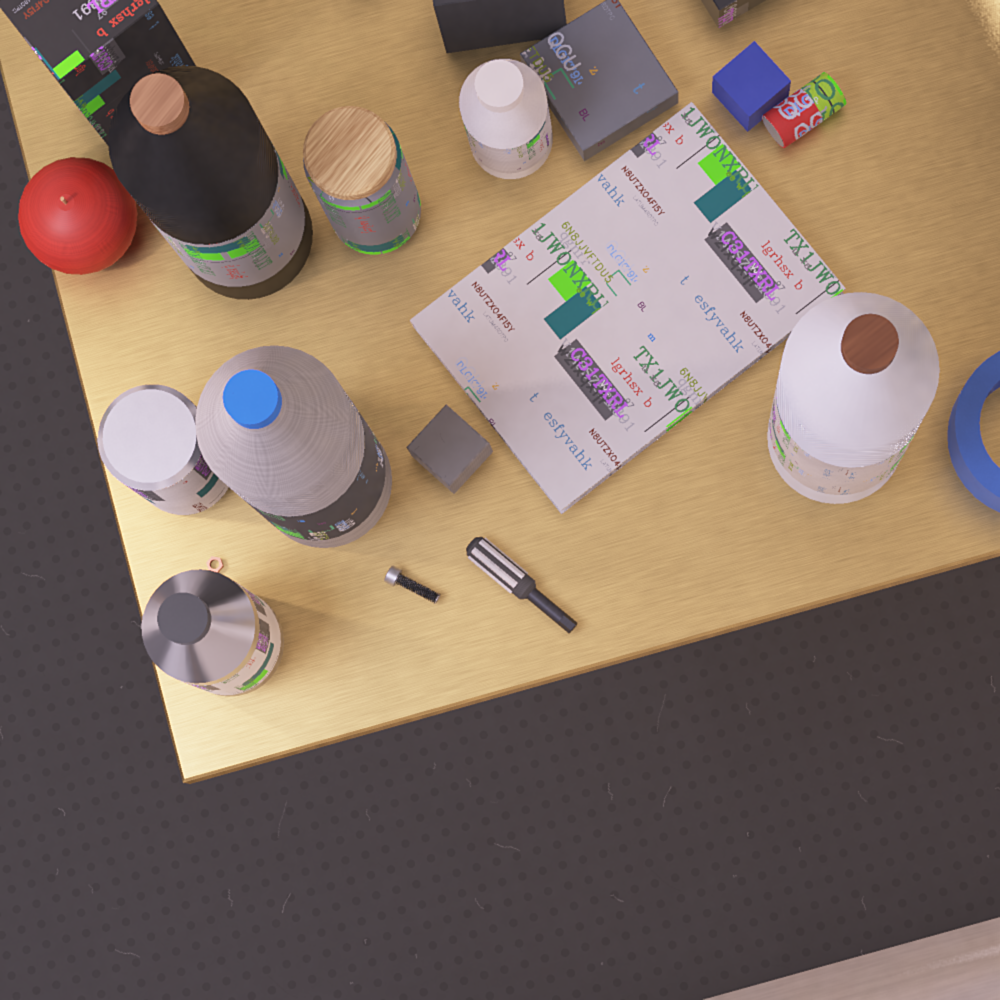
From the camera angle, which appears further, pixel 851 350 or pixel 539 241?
pixel 539 241

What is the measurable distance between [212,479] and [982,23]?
23.16 inches

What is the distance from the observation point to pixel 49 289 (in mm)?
2675

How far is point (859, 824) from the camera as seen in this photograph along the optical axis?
2.549 metres

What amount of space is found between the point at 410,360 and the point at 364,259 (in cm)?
7.5

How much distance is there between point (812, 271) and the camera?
1719mm

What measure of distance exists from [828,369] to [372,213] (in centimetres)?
34.3

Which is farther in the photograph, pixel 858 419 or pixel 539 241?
pixel 539 241

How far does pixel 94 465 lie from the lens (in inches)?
104.21

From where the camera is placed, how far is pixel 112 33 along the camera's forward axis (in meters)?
1.570

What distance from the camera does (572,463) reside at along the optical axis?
171.2 cm

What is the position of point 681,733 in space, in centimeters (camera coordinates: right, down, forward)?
(17.6, 22.6, 257.2)

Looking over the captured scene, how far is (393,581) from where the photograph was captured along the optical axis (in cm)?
171.5

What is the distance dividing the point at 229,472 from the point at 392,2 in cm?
43.5

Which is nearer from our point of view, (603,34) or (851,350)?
(851,350)

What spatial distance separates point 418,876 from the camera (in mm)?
2569

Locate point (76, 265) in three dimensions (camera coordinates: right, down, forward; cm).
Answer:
(-27.4, -15.2, 172.0)
